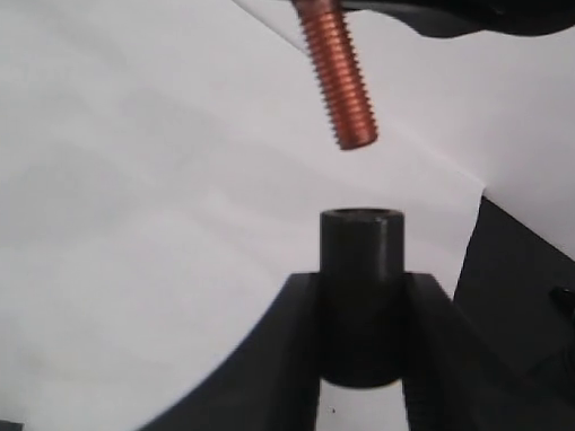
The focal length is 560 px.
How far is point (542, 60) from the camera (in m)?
0.65
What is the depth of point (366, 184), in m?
0.64
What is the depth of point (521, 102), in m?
0.68
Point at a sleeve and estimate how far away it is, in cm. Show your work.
Location: (360, 240)
Endpoints: (357, 387), (363, 209)
Apparent span = √((363 − 357)² + (387 − 209)²) = 178 px
Physical span ≈ 3.4 cm
Distance = focal length × physical span / apparent span = 560 × 3.4 / 178 = 10.7 cm
